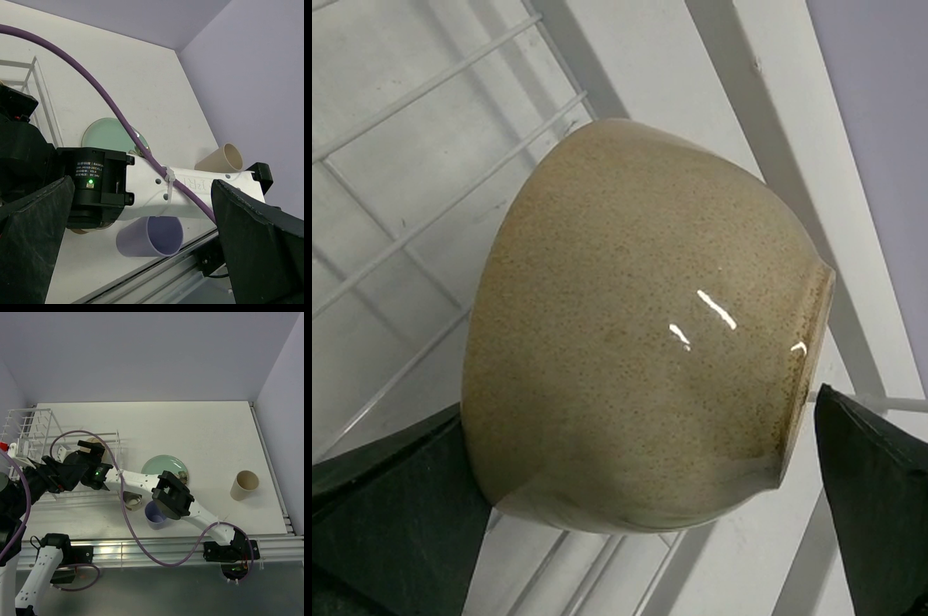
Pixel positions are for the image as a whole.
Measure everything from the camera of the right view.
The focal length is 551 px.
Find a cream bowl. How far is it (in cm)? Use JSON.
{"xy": [642, 336], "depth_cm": 10.1}
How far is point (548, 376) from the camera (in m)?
0.10
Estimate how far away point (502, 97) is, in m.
0.22
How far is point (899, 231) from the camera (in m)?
0.50
